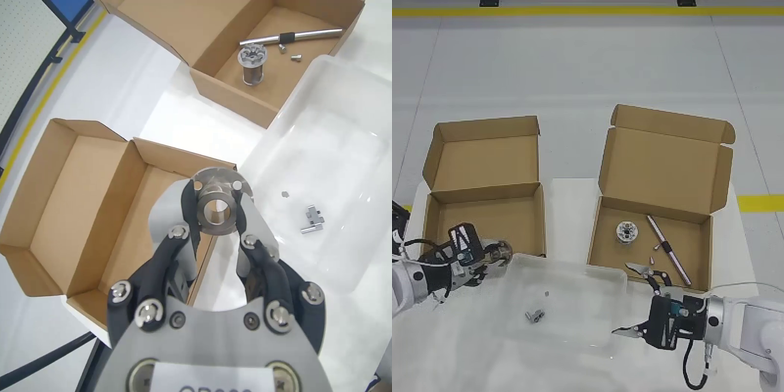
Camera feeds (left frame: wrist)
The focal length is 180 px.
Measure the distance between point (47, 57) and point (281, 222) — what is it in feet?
5.477

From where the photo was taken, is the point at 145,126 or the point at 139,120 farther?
the point at 139,120

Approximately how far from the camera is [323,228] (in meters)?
0.289

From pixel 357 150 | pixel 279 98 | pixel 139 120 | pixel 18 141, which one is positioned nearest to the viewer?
pixel 357 150

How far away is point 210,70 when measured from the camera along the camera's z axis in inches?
14.67

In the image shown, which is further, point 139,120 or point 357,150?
point 139,120

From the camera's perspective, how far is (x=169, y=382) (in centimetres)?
4.6

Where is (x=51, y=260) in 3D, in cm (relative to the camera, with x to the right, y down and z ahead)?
(-28.8, 12.9, 34.8)

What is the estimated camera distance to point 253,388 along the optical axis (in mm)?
43

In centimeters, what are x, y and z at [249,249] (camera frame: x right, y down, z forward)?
(2.7, 2.7, 8.6)

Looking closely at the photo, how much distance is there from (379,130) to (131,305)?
0.453 metres

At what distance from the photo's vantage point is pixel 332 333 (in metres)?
0.253

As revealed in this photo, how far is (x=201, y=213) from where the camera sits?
0.134m

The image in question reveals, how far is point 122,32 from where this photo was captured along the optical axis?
145.6 centimetres

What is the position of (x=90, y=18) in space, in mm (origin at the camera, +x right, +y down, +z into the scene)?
(-1025, -1715, 1611)

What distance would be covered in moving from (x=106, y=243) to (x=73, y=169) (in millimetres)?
183

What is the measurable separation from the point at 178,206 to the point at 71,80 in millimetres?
2002

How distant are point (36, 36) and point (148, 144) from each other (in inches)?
56.61

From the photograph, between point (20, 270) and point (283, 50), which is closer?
point (20, 270)

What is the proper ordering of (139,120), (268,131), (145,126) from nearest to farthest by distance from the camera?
(268,131), (145,126), (139,120)

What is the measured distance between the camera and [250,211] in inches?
4.35

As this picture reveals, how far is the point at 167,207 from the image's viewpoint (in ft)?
0.361

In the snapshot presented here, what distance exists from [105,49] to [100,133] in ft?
5.471
